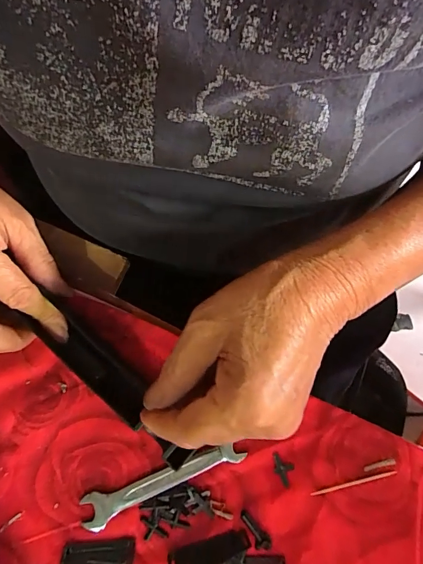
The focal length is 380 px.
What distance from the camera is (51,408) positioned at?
0.271 m

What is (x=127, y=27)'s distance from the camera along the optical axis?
0.146 m

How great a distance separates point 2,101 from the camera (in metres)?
0.206

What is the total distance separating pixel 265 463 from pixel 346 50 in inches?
9.65

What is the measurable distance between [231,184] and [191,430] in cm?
13.9

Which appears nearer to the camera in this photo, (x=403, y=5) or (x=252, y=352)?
(x=403, y=5)

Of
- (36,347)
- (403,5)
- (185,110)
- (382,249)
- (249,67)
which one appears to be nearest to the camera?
(403,5)

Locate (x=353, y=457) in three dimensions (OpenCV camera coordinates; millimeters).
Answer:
(98, 121, 266)

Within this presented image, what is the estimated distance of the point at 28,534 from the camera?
0.835 ft

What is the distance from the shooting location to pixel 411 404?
0.641m

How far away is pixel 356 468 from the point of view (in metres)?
0.266

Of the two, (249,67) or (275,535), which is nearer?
(249,67)

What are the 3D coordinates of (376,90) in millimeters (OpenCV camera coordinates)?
(74, -85, 171)

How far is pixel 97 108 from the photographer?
18.5 centimetres

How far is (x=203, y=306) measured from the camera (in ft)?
0.682

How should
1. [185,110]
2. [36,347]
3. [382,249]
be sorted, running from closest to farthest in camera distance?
[185,110] < [382,249] < [36,347]

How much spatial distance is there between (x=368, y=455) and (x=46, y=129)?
0.948ft

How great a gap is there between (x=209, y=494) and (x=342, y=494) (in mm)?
91

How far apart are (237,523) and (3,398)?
0.183 meters

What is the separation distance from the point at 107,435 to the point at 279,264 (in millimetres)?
172

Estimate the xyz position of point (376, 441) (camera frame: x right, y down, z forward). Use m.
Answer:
(0.115, 0.110, 0.267)

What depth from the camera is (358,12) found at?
12.9 centimetres

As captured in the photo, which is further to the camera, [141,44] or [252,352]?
[252,352]
